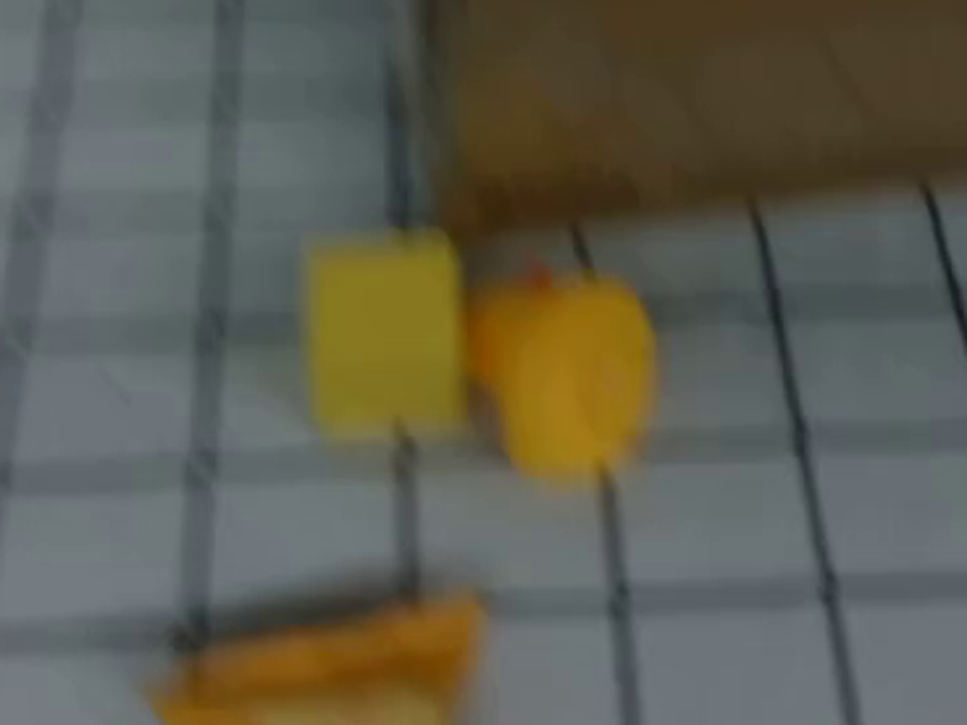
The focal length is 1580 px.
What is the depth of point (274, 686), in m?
0.328
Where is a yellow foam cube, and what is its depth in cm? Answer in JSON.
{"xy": [384, 295], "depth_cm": 37.3}
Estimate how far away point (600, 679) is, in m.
0.355
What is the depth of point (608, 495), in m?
0.382
